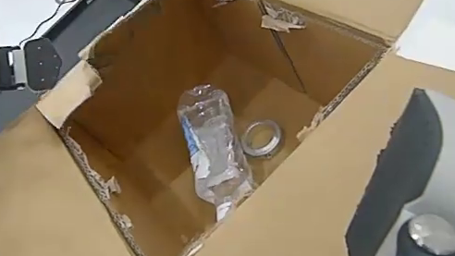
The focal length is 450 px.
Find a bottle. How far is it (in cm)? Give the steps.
Location: (212, 144)
Edges: (190, 158), (239, 143)
Size in the image = √((239 − 190)² + (158 − 143)²) = 51 px
Real size ≈ 5.7 cm
Distance = focal length × real size / size in the image = 450 × 5.7 / 51 = 50.3 cm
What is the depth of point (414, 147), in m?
0.090
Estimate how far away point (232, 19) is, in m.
0.531
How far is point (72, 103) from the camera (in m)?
0.472
